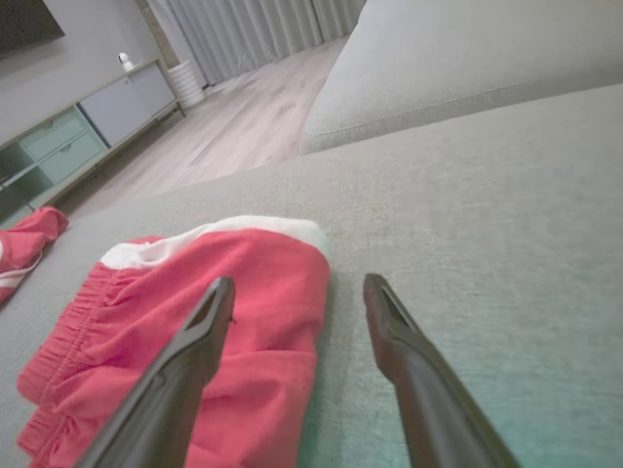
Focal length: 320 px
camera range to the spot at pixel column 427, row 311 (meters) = 0.146
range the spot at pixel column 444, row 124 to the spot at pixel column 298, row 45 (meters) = 3.571
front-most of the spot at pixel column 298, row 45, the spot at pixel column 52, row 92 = spot at pixel column 52, row 92
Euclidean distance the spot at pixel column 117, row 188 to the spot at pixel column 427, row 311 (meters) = 2.181
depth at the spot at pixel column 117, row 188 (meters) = 1.914
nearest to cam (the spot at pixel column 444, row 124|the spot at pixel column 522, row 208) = spot at pixel column 522, row 208
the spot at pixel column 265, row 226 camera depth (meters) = 0.156
